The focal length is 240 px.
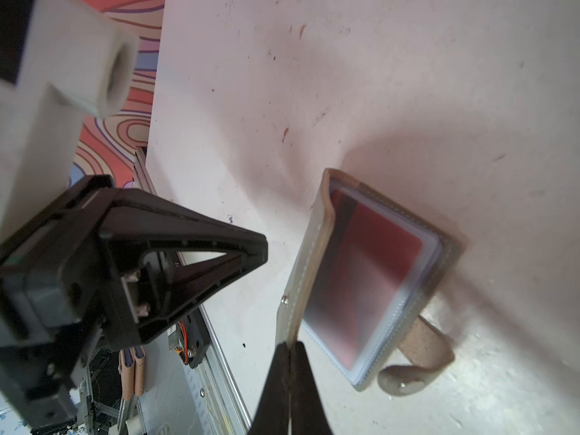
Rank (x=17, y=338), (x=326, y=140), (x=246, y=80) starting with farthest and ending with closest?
(x=246, y=80)
(x=326, y=140)
(x=17, y=338)

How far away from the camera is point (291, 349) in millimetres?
84

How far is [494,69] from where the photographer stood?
9.5 centimetres

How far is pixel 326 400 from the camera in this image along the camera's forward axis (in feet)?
0.216

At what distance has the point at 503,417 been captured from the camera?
0.319ft

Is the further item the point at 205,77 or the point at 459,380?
the point at 205,77

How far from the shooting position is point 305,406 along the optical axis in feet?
0.204

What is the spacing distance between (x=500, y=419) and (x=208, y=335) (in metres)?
0.288

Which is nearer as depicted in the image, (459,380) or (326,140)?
(459,380)

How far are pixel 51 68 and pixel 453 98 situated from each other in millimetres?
155

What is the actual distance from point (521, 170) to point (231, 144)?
0.215 meters

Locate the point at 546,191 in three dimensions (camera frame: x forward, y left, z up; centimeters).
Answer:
(8.6, -9.2, 0.9)

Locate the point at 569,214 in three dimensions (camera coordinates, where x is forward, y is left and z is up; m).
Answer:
(0.083, -0.096, 0.001)

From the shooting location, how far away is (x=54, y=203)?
10.9cm

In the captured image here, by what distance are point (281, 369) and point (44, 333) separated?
0.273ft

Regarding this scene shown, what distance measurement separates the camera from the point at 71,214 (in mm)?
103

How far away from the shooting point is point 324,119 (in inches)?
6.17
